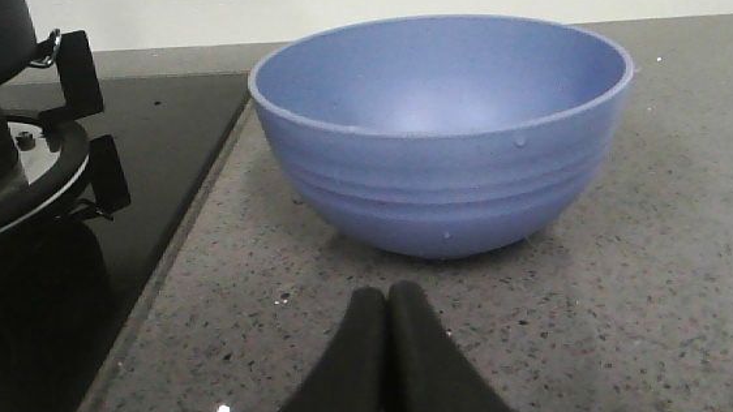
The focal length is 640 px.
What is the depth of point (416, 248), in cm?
23.1
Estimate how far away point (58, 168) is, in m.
0.33
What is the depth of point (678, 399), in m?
0.19
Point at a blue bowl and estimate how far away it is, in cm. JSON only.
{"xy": [440, 136], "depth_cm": 19.0}
